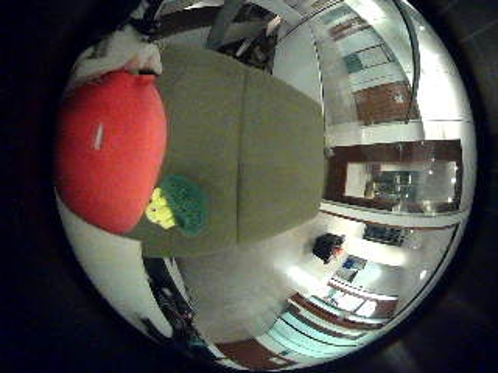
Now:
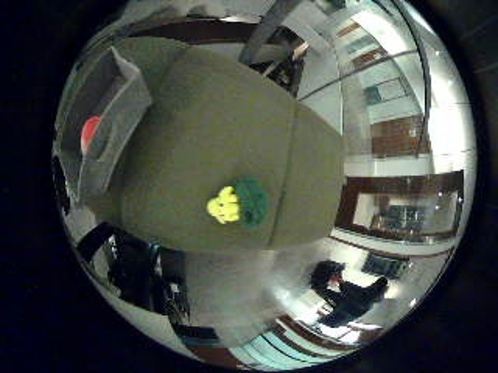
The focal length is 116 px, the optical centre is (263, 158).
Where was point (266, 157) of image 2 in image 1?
[208, 141]
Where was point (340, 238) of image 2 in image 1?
[333, 212]
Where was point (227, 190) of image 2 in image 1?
[157, 192]
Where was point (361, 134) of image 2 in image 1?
[344, 102]
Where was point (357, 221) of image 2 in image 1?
[349, 192]
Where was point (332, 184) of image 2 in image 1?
[311, 159]
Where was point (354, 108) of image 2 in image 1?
[334, 76]
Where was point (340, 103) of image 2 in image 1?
[318, 73]
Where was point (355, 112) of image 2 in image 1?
[336, 81]
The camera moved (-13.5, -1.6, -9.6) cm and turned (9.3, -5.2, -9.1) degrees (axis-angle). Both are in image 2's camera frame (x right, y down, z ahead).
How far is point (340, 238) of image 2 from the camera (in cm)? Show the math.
Match in image 1: (333, 212)
Lens distortion: too large to triangulate
Depth ≈ 110.3 cm
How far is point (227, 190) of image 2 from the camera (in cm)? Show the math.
Match in image 1: (157, 192)
Lens distortion: too large to triangulate
Depth ≈ 30.0 cm
